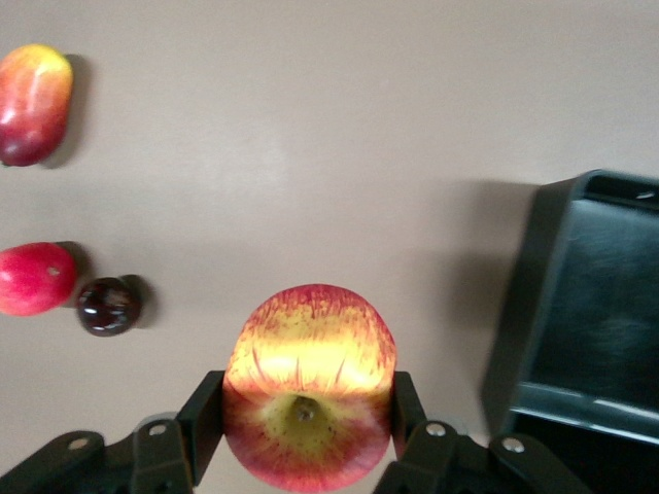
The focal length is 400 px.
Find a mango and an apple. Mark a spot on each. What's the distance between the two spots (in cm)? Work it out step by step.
Mango: at (34, 90), depth ≈ 36.3 cm
Apple: at (310, 361), depth ≈ 12.8 cm
Gap in the image plane ≈ 32.4 cm
Depth gap = 36.3 - 12.8 = 23.5 cm
Straight-line distance = √(gap in the image plane² + depth gap²) = √(32.4² + 23.5²) = 40.0 cm
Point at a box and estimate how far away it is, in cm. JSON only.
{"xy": [598, 289], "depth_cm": 36.6}
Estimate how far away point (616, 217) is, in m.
0.35
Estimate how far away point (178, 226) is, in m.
0.41
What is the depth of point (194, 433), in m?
0.12
